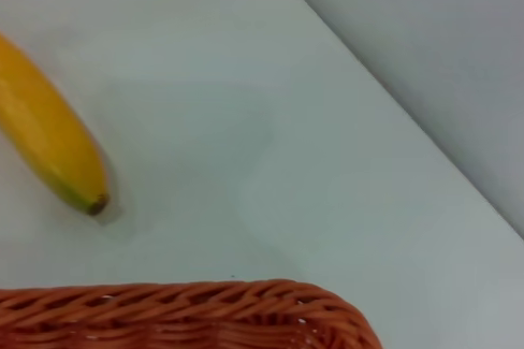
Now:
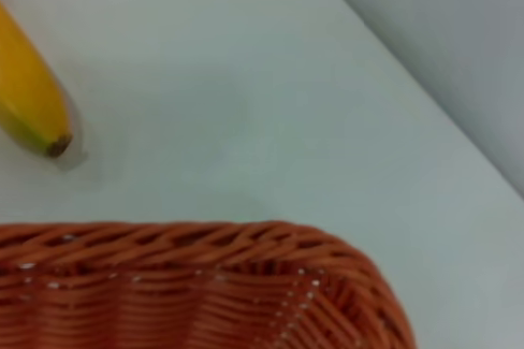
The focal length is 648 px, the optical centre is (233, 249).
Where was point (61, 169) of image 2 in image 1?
[101, 223]
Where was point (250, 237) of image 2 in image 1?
[256, 295]
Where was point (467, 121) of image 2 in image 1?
[470, 167]
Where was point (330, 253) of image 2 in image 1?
[323, 308]
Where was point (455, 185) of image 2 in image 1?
[457, 229]
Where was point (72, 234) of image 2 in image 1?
[109, 294]
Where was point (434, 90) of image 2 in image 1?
[438, 139]
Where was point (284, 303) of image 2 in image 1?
[287, 348]
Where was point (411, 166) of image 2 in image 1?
[415, 213]
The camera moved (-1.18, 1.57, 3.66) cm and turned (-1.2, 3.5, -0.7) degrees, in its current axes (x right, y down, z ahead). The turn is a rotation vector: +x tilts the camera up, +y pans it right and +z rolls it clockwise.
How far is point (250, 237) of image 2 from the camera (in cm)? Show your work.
Same point in image 1: (256, 295)
Lens distortion: small
With the camera's turn undone = (256, 295) rotated by (1.2, -3.5, 0.7) degrees = (216, 281)
Disparity in y = 281 − 237 = 44 px
Pixels from centre = 281 − 249 = 32 px
Depth = (focal length × move down − pixels from centre × move ahead) ÷ disparity = (648 × 1.57 − 32 × 3.66) ÷ 44 = (1017.36 − 117.12) ÷ 44 = 900.24 ÷ 44 = 20.5 cm
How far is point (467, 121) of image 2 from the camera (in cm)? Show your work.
Same point in image 1: (470, 167)
Lens distortion: small
With the camera's turn undone = (470, 167) rotated by (1.2, -3.5, 0.7) degrees = (428, 158)
Disparity in x = 428 − 467 = -39 px
Pixels from centre = 428 − 233 = 195 px
Depth = (focal length × move right − pixels from centre × move ahead) ÷ disparity = (648 × (-1.18) − 195 × 3.66) ÷ (-39) = (-764.64 − 713.7) ÷ (-39) = -1478.34 ÷ (-39) = 37.9 cm
